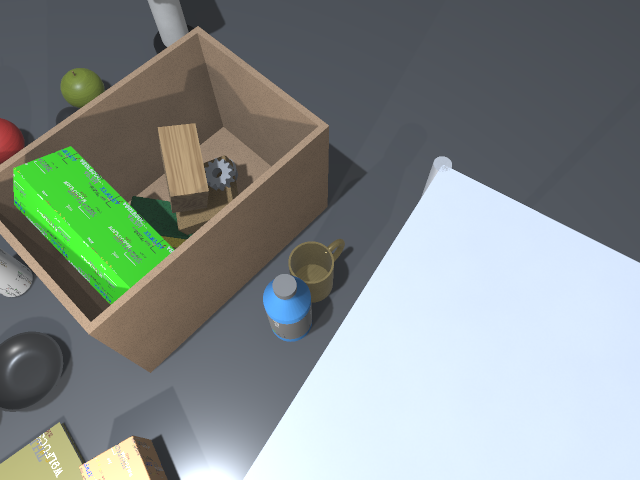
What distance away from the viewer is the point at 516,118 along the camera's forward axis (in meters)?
0.947

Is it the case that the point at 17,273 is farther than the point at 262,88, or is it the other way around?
the point at 17,273

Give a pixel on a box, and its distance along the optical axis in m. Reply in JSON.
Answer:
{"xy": [88, 222], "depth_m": 0.600}

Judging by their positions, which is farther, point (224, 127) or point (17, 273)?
point (224, 127)

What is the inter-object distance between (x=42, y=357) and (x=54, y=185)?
29.8cm

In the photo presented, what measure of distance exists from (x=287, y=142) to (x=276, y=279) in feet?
0.784

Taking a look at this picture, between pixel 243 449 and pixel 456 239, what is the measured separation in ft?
1.894

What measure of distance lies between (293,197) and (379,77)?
0.389 metres

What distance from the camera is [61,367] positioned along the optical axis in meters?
0.734

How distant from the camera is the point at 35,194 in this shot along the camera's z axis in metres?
0.599

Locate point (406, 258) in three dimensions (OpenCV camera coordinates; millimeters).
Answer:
(40, 8, 235)

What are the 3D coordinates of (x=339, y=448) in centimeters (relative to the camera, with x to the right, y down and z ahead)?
(0.8, 8.2, 20.1)

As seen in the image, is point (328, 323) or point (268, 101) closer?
point (268, 101)

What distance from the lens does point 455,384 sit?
211 millimetres

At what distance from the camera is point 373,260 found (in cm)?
82.8

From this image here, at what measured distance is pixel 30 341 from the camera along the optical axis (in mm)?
762

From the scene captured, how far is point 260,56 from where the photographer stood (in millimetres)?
1013

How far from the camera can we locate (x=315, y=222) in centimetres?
85.8

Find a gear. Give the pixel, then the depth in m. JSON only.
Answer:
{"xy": [223, 178], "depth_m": 0.747}
